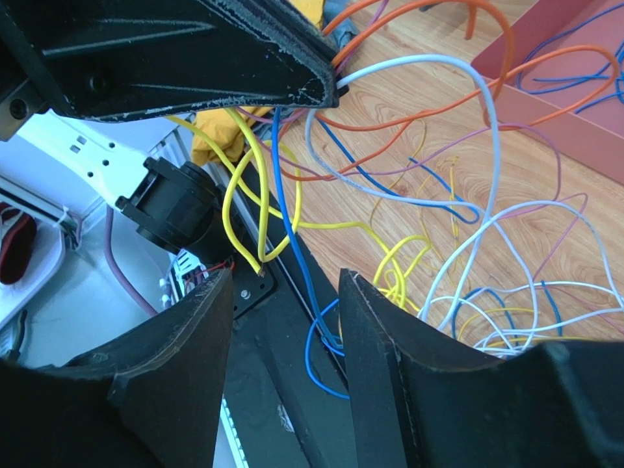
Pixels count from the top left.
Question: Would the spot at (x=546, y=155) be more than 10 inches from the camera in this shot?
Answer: yes

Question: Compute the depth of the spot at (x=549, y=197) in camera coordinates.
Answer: about 36.8 centimetres

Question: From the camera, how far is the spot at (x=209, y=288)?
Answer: about 11.9 centimetres

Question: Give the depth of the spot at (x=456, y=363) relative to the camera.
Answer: about 6.8 centimetres

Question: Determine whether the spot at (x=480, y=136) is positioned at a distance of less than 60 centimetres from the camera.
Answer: yes

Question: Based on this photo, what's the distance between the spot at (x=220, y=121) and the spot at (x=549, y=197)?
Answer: about 41.6 centimetres

